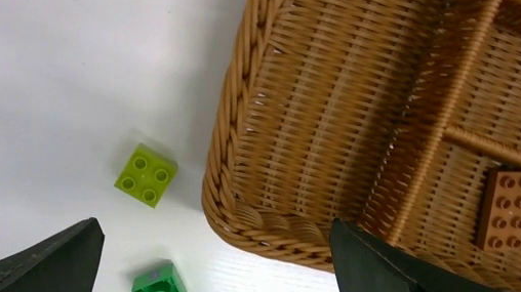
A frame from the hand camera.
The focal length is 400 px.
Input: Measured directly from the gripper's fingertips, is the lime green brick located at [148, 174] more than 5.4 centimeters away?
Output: Yep
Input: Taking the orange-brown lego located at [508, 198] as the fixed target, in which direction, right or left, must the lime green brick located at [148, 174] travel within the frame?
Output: Right
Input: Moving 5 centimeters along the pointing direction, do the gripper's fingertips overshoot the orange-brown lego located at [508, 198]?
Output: Nope
